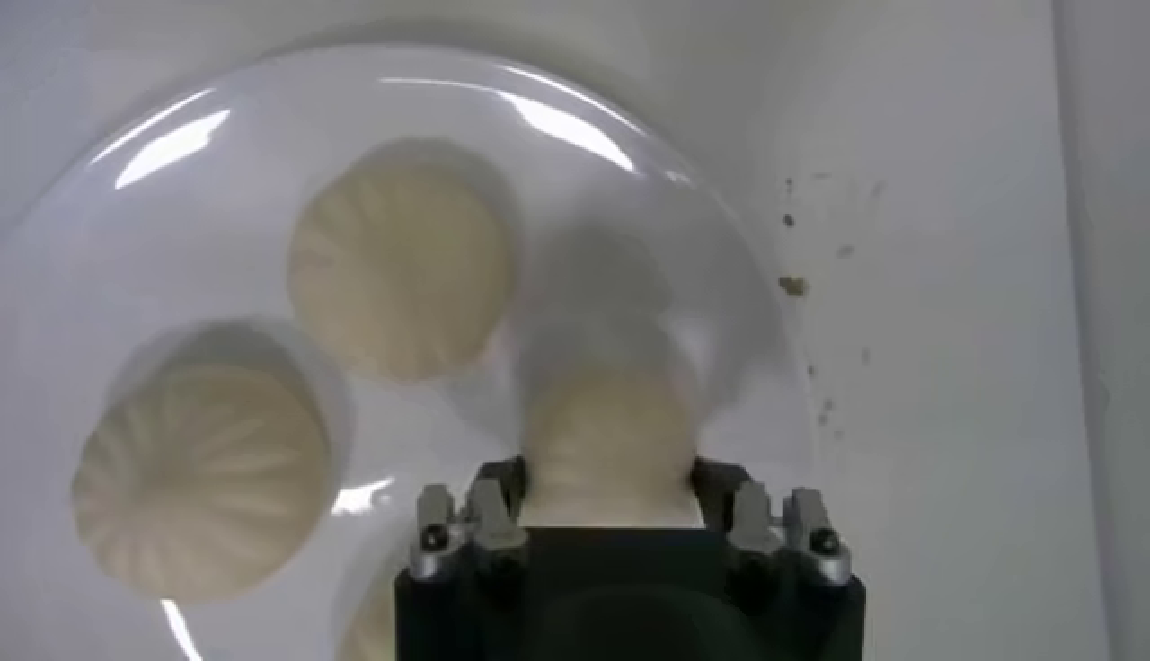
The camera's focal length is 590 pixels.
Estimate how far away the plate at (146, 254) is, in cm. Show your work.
Real span ≈ 18.5 cm
Edge pixels: (244, 70), (410, 517)
Apparent span = √((410 - 244)² + (517 - 70)²) = 477 px
Depth = focal length · real span / apparent span = 590 · 18.5 / 477 = 22.9 cm
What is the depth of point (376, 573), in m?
0.249
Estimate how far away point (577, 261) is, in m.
0.243
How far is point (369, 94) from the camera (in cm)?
21.5
